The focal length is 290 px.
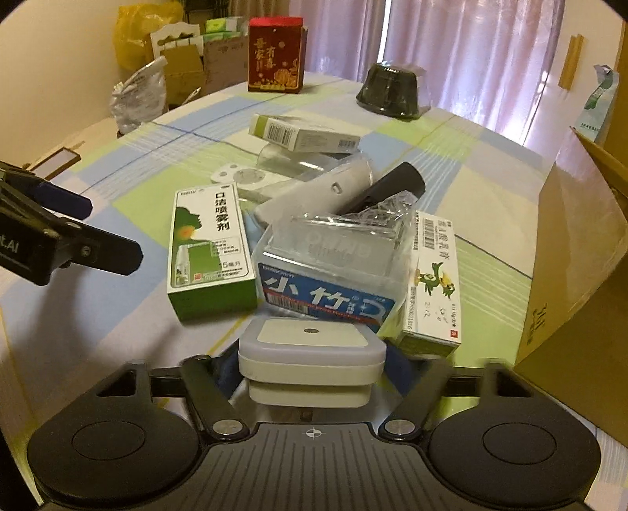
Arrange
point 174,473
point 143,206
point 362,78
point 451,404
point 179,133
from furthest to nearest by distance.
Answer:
1. point 362,78
2. point 179,133
3. point 143,206
4. point 451,404
5. point 174,473

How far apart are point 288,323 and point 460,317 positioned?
11.0 centimetres

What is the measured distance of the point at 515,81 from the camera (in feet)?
2.870

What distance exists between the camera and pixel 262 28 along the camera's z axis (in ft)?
1.309

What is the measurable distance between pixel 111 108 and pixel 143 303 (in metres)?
1.135

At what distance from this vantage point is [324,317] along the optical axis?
16.5 cm

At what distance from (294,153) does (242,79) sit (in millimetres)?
1237

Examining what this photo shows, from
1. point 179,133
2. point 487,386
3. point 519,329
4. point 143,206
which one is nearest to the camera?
point 487,386

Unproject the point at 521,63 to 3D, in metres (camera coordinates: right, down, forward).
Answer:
(0.913, -0.918, 0.798)

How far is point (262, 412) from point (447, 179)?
0.333 m

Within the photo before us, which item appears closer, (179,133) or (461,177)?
(461,177)

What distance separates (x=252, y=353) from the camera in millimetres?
99

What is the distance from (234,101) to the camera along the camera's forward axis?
47.0cm

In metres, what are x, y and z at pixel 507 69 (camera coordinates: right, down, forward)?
(0.866, -0.908, 0.862)

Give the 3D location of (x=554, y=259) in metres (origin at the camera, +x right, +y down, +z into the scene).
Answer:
(0.200, -0.011, 0.184)

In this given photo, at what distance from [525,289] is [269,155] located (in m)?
0.282

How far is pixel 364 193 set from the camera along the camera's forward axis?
256mm

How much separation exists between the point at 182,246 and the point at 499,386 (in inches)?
7.47

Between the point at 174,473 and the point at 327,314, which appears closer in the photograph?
the point at 174,473

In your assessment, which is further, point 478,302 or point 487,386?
point 478,302

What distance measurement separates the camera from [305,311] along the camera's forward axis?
0.169m

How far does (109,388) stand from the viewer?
64mm

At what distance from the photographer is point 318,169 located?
10.92 inches
